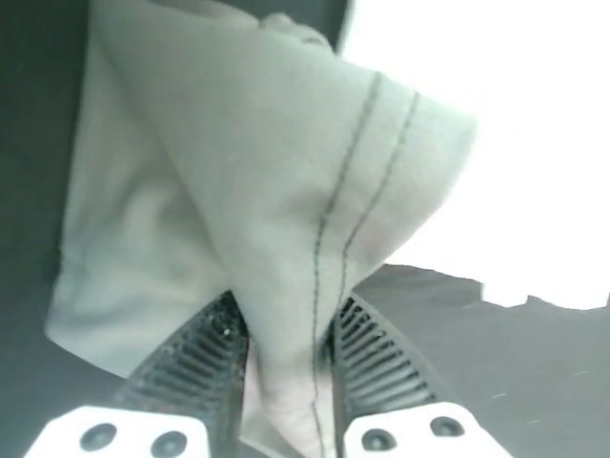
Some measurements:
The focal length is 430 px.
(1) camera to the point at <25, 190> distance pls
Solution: approximately 20.5 cm
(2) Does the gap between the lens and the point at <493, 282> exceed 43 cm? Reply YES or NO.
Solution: NO
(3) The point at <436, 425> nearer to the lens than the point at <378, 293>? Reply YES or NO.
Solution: YES
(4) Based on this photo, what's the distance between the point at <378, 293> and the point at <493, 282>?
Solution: approximately 6.4 cm
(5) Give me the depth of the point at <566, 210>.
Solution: approximately 22.9 cm
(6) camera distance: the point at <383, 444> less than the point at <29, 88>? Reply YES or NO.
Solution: YES
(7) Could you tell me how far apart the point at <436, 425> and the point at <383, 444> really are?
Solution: approximately 1.2 cm
